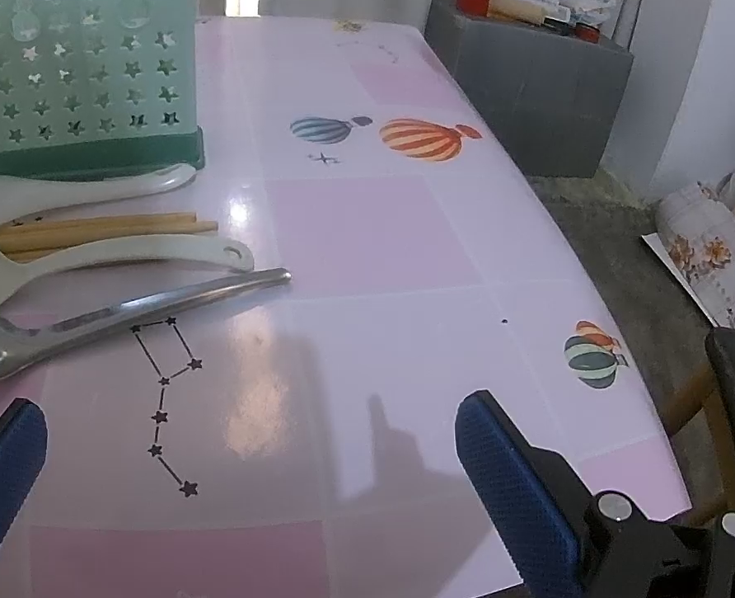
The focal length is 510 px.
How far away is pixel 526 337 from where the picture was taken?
0.22m

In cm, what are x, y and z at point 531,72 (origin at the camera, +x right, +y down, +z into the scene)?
(42.2, -52.4, 109.5)

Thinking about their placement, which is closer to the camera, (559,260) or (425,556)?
(425,556)

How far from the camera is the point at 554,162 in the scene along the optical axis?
1300 millimetres

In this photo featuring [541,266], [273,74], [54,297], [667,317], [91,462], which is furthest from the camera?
[667,317]

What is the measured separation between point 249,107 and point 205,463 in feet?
0.89

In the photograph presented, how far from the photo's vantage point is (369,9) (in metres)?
1.13

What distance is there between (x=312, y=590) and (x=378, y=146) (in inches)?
10.58

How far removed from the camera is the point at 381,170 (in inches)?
11.94

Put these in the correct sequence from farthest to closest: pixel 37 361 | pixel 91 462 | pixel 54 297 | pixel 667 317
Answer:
1. pixel 667 317
2. pixel 54 297
3. pixel 37 361
4. pixel 91 462

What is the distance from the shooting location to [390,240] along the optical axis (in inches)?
10.11

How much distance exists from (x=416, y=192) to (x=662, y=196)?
1.44 m

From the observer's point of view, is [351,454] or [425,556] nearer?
[425,556]

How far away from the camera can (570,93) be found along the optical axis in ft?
3.82

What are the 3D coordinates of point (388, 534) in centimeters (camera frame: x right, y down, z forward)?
(1.0, 7.5, 15.1)

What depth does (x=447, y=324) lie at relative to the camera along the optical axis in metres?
0.22

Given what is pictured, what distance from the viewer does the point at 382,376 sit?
0.20 metres

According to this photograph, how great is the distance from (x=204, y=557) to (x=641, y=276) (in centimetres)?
122.2

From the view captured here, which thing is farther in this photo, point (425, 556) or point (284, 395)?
point (284, 395)

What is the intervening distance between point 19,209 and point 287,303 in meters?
0.15

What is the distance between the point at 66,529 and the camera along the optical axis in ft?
0.41

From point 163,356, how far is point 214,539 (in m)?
0.08

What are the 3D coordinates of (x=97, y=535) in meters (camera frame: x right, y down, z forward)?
(-0.078, 0.075, 0.128)
